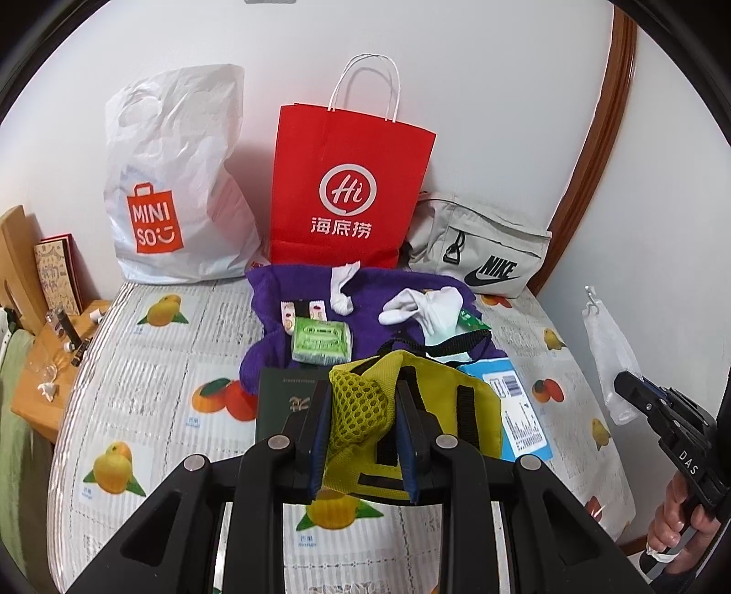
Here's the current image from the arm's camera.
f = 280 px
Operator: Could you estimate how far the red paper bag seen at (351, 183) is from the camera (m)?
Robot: 0.379 meters
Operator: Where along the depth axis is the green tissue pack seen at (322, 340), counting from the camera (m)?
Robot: 0.334 meters
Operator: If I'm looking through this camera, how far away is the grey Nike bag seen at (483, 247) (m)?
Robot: 0.479 meters
